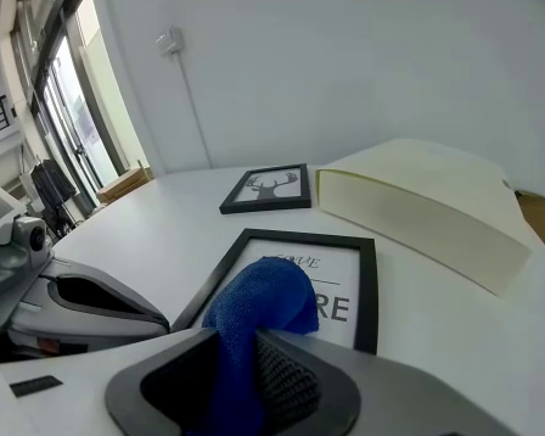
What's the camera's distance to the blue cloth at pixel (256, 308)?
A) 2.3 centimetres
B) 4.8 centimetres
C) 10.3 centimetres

C)

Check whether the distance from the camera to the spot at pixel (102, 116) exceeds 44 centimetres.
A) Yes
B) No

A)

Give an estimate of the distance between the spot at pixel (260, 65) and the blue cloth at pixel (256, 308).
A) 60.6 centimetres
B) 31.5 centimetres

A)

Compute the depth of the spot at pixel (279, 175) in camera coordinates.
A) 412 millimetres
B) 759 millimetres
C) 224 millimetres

A)

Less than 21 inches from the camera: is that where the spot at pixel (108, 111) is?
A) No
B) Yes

A)

